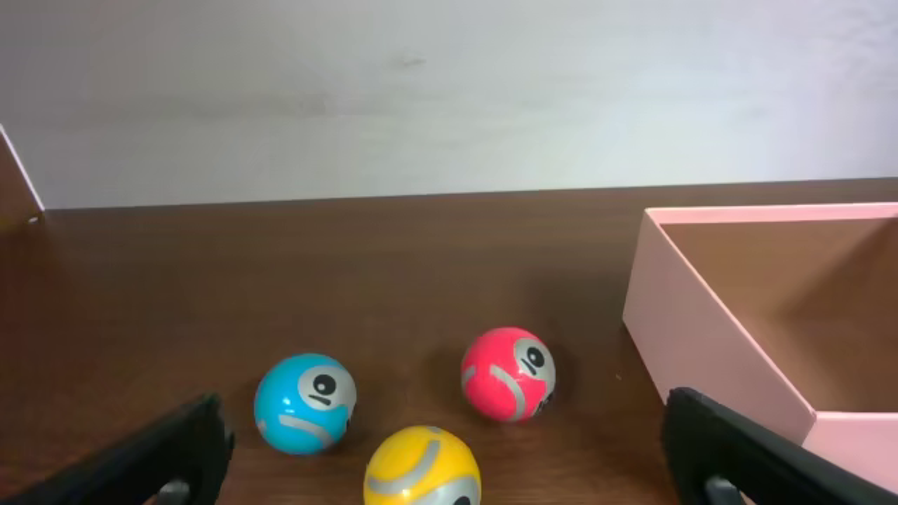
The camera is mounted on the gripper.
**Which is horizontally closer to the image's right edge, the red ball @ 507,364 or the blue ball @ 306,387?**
the red ball

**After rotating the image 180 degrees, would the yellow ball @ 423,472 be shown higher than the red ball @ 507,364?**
yes

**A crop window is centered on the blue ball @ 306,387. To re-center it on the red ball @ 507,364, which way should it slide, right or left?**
right

